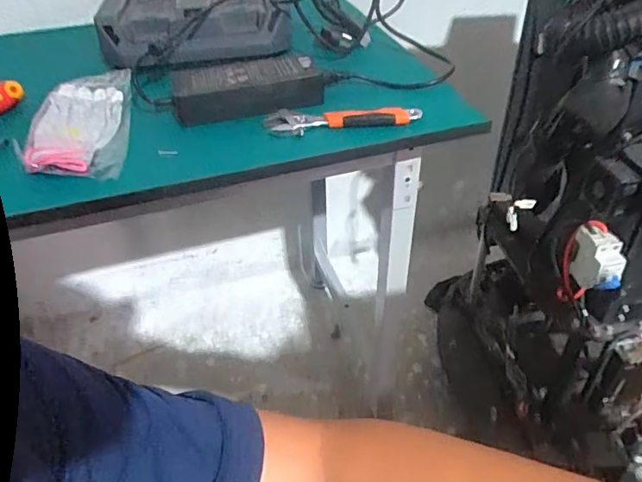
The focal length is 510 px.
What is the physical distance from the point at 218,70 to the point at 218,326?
0.796 metres

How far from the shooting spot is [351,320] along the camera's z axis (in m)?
1.318

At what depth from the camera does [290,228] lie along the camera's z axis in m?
1.311

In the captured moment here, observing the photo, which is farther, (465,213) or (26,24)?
(465,213)

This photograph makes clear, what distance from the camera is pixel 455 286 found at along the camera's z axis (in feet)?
3.869

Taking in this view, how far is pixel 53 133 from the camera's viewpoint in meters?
0.591

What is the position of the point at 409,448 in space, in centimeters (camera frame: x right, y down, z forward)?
(5.6, 13.1, 32.3)

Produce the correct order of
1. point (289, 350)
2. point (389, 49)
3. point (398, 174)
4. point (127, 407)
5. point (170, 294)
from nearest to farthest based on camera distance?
point (127, 407) → point (398, 174) → point (389, 49) → point (289, 350) → point (170, 294)

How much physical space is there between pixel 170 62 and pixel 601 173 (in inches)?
23.41

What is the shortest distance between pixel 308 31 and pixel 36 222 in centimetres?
46.9

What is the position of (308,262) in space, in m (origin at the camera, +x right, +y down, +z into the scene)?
(-0.034, 0.058, 1.405)

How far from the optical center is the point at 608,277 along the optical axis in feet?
2.302

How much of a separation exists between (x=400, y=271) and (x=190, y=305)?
78.2cm

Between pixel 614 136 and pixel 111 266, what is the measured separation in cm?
110.3

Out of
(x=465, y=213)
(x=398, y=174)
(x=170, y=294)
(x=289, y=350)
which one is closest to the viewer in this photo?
(x=398, y=174)

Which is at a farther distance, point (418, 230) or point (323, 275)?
point (418, 230)

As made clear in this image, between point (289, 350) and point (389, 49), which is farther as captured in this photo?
point (289, 350)

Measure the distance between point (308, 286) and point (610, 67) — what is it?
96.5cm

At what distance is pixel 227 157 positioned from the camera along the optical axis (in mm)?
568

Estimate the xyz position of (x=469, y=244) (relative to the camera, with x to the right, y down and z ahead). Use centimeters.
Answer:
(44.3, 0.9, 151.7)

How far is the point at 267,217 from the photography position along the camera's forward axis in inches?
50.18

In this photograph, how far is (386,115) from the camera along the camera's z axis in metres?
0.604

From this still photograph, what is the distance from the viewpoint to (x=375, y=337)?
1.279 m
